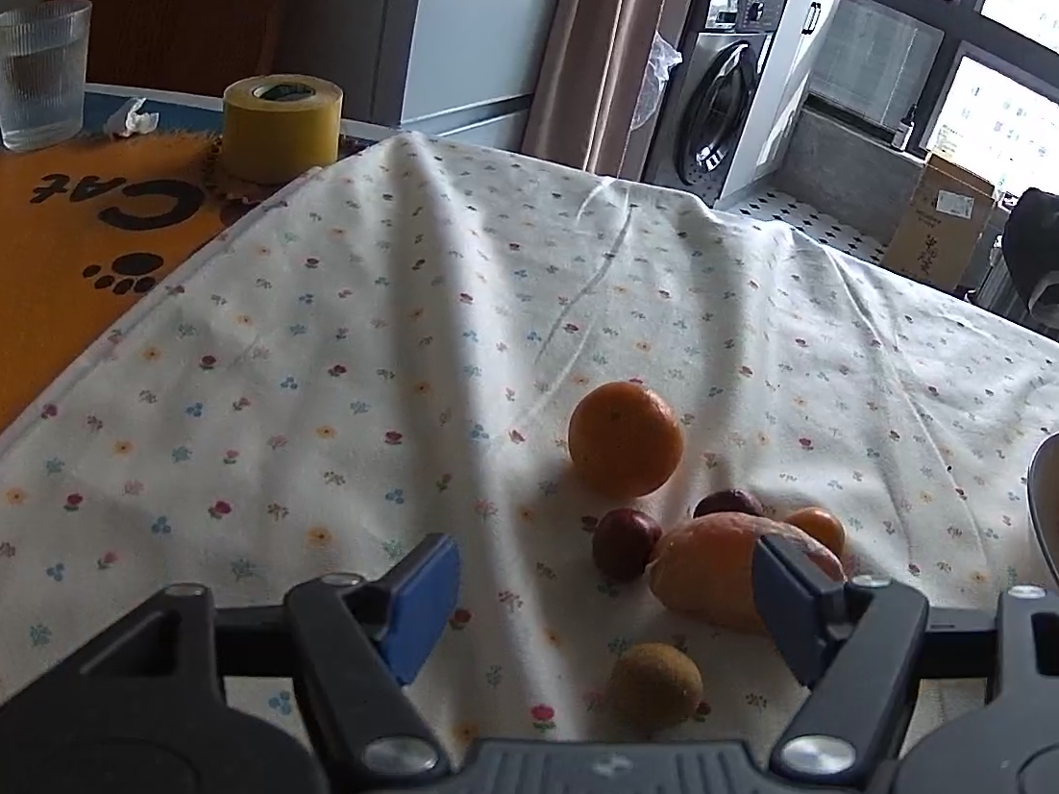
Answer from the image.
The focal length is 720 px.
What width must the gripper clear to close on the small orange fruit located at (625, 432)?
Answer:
4.2 cm
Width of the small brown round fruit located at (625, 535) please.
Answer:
2.0 cm
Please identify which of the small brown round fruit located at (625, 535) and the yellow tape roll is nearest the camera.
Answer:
the small brown round fruit
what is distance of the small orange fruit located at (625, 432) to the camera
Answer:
25.5 cm
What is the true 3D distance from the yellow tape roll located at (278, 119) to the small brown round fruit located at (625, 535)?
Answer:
32.3 cm
